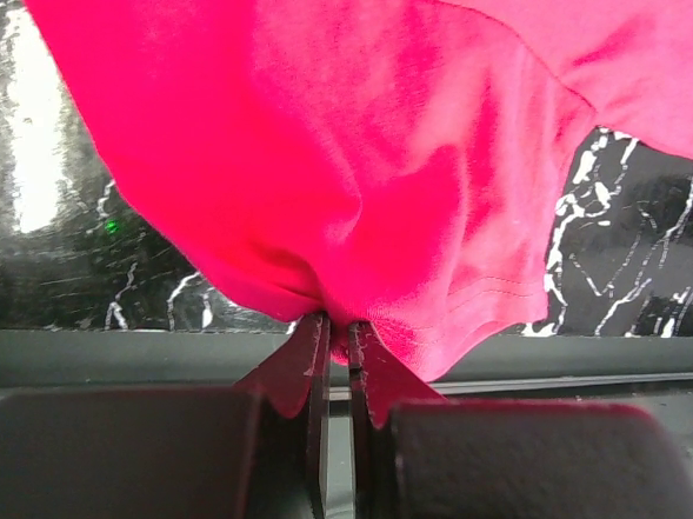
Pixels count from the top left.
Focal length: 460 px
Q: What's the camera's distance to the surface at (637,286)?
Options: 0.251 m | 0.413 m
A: 0.251 m
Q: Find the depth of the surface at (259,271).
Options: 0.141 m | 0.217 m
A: 0.141 m
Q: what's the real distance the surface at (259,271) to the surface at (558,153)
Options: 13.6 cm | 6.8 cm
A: 13.6 cm
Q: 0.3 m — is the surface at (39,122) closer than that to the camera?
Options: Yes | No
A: Yes
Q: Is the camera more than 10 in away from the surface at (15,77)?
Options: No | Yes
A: No
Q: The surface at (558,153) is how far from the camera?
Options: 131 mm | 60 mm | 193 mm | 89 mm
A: 193 mm
